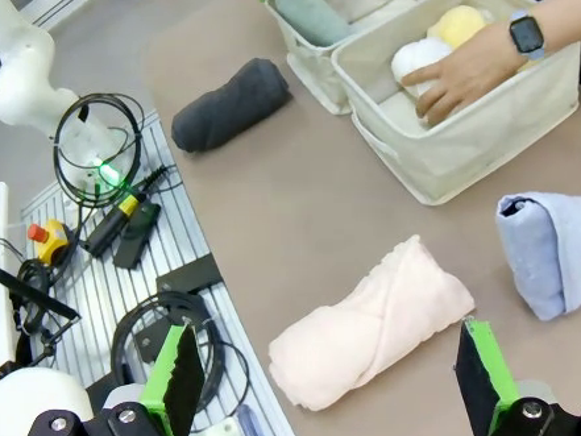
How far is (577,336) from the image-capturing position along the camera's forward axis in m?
0.45

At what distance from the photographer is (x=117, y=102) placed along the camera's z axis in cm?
100.2

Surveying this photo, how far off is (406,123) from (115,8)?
3.66 meters

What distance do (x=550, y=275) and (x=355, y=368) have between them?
0.21 m

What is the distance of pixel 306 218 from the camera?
66.6cm

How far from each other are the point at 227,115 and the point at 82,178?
47.1 centimetres

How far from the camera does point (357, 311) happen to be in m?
0.48

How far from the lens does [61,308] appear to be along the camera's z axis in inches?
30.87

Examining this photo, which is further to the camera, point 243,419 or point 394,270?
point 243,419

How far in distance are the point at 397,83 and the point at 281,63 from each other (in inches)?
10.03

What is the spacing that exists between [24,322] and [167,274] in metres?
0.42

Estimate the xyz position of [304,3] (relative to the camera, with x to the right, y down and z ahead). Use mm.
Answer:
(19, -342, 711)

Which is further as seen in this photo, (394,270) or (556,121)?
(556,121)

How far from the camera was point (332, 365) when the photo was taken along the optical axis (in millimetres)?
469

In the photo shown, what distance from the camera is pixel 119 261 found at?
94.4 centimetres

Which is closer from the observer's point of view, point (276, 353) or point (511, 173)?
point (276, 353)

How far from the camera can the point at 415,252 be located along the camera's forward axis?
1.586 ft

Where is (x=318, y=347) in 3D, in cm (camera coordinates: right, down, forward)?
(2.7, 13.1, 47.4)

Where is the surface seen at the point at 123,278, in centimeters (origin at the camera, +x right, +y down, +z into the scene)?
(-34.5, 12.6, 94.0)

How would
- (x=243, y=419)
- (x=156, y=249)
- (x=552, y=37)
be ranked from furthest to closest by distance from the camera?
1. (x=156, y=249)
2. (x=243, y=419)
3. (x=552, y=37)

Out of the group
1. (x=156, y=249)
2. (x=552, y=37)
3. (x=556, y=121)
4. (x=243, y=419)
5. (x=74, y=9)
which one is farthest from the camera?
(x=74, y=9)

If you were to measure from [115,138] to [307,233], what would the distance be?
0.63 meters

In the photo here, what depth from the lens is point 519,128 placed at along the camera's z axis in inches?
21.59
